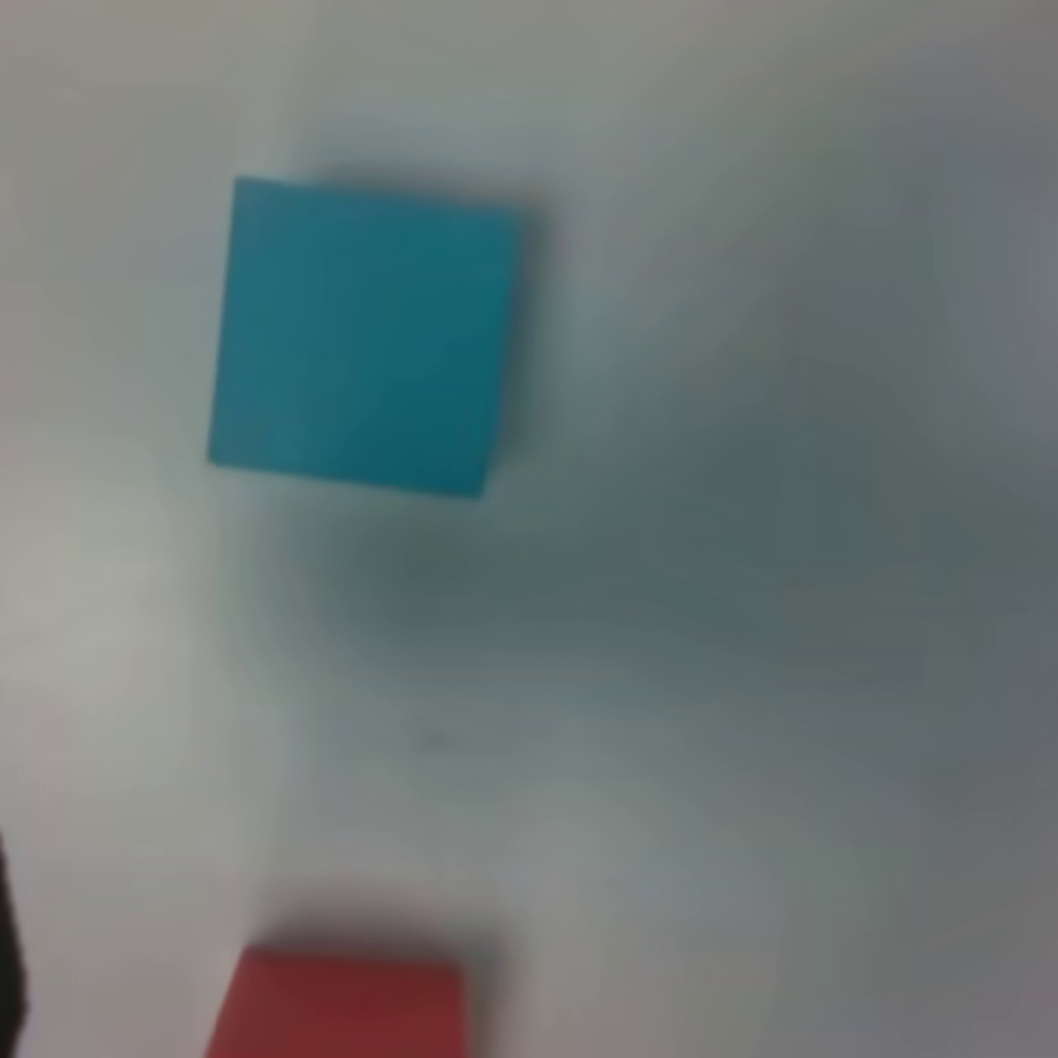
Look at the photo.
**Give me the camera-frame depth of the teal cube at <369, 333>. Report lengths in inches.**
7.2

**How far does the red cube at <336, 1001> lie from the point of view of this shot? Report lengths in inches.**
8.5

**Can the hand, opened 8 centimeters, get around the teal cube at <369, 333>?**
Yes

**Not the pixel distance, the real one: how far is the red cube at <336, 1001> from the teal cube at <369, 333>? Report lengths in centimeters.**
10.8

